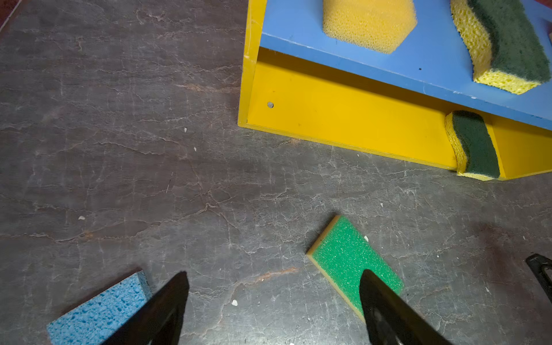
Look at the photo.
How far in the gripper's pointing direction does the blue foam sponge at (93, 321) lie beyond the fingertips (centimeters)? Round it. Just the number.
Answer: 4
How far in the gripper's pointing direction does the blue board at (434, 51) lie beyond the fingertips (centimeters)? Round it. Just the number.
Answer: 16
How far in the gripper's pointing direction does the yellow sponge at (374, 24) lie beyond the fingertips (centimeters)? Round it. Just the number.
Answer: 12
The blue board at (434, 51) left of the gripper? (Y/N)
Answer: N.
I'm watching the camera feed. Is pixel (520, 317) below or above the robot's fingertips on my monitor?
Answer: Below.
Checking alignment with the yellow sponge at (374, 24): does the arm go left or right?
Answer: right
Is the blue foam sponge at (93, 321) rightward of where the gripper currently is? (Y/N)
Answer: N.
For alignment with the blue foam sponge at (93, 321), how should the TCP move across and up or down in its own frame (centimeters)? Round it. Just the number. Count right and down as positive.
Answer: [-17, 11]
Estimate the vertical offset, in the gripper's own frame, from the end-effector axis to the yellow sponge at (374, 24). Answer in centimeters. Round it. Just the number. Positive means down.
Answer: -12
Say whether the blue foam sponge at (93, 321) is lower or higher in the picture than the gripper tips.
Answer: Lower.
